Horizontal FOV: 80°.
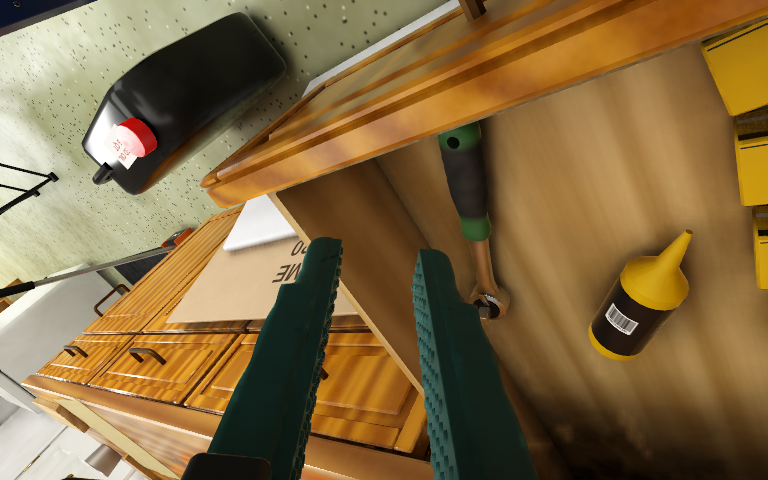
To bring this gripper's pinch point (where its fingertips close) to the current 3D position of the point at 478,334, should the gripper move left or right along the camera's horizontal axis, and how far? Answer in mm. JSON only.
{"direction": "right", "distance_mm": 26}

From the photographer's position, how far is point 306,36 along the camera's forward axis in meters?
1.204

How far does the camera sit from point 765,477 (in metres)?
0.419

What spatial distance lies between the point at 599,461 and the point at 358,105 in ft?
1.716

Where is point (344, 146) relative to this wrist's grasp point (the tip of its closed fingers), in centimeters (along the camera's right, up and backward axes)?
(-1.6, 5.1, -4.2)

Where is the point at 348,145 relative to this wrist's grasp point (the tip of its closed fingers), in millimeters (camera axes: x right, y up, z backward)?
(-14, 52, -40)

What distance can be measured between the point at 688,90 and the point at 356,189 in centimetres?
21.9

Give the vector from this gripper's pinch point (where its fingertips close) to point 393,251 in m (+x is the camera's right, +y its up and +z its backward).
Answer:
(0.010, -0.001, -0.211)

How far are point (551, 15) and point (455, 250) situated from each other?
27.9 centimetres

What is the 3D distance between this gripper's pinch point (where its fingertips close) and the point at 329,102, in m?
0.125

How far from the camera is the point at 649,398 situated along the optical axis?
42.0cm

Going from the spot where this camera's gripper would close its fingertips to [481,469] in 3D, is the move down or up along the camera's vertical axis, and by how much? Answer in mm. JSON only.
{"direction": "down", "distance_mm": 30}

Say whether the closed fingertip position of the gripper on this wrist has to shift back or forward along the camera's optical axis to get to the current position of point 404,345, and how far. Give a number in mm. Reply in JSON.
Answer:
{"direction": "forward", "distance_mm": 205}

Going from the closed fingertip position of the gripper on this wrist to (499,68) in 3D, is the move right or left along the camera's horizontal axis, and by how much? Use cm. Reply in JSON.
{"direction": "right", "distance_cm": 4.1}

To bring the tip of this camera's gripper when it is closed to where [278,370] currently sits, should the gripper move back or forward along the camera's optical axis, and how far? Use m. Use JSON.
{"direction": "back", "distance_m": 0.074}

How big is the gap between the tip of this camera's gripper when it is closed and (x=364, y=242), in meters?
0.187

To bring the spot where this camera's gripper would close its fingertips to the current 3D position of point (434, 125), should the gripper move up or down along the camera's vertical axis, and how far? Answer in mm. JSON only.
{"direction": "up", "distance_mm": 54}

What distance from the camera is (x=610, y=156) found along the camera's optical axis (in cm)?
28.9

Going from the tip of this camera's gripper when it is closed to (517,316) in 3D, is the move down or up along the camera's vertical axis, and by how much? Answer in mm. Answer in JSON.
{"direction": "down", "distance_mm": 62}

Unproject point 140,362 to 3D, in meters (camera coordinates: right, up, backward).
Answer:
(-0.508, -0.255, -0.960)
